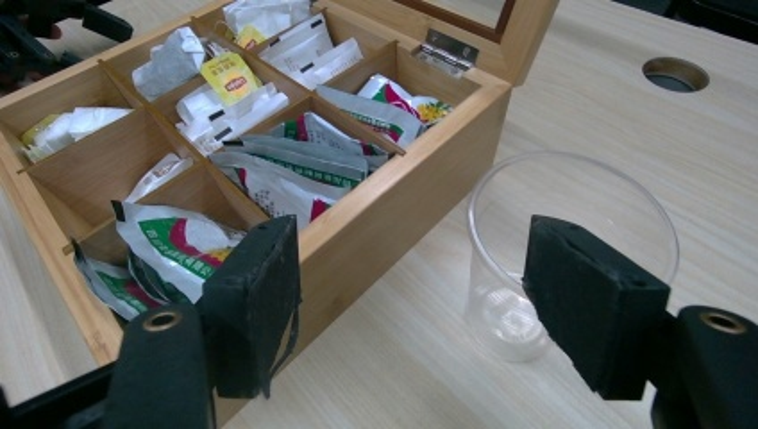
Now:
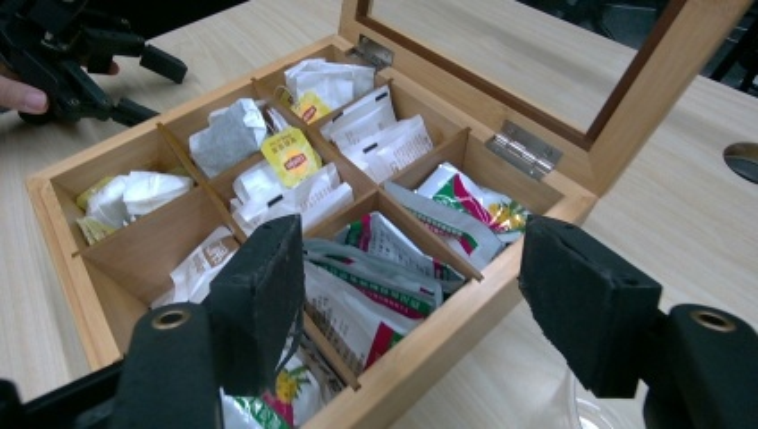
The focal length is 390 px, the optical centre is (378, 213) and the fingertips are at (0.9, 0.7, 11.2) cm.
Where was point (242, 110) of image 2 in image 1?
[180, 38]
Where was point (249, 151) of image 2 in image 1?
[189, 75]
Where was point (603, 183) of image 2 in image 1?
[515, 70]
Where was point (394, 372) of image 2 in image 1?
[323, 232]
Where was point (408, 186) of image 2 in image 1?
[340, 89]
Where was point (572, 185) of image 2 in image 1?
[489, 77]
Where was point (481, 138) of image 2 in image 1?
[408, 48]
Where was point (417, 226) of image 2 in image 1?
[347, 120]
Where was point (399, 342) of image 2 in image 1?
[330, 208]
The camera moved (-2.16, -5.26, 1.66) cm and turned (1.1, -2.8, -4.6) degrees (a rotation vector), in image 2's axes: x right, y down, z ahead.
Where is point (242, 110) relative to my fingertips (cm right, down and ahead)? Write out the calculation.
Match in image 1: (180, 38)
Lens distortion: small
With the camera's turn undone = (180, 38) rotated by (-1.1, 2.8, 4.6) degrees = (219, 37)
Parallax in y = 37 − 110 = -73 px
Pixels from centre = 37 − 213 = -176 px
Depth = (focal length × move down − pixels from centre × move ahead) / parallax = (390 × (-5.26) − (-176) × 1.66) / (-73) = (-2051.4 − (-292.16)) / (-73) = -1759.24 / (-73) = 24.1 cm
Right of the camera = (x − centre x) × depth / focal length = (242 − 378) × 24.1 / 390 = -8.4 cm
Down from the camera = (y − centre y) × depth / focal length = (110 − 213) × 24.1 / 390 = -6.4 cm
Offset = (right, down, depth) − fingertips = (-8.4, -6.4, 24.1) − (0.9, 0.7, 11.2) = (-9.3, -7.1, 12.9) cm
Between the fingers? no
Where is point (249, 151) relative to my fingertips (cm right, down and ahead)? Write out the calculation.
Match in image 1: (189, 75)
Lens distortion: small
With the camera's turn undone = (189, 75) rotated by (-1.1, 2.8, 4.6) degrees = (224, 73)
Parallax in y = 73 − 151 = -78 px
Pixels from centre = 73 − 213 = -140 px
Depth = (focal length × move down − pixels from centre × move ahead) / parallax = (390 × (-5.26) − (-140) × 1.66) / (-78) = (-2051.4 − (-232.4)) / (-78) = -1819 / (-78) = 23.3 cm
Right of the camera = (x − centre x) × depth / focal length = (249 − 378) × 23.3 / 390 = -7.7 cm
Down from the camera = (y − centre y) × depth / focal length = (151 − 213) × 23.3 / 390 = -3.7 cm
Offset = (right, down, depth) − fingertips = (-7.7, -3.7, 23.3) − (0.9, 0.7, 11.2) = (-8.6, -4.4, 12.1) cm
Between the fingers? no
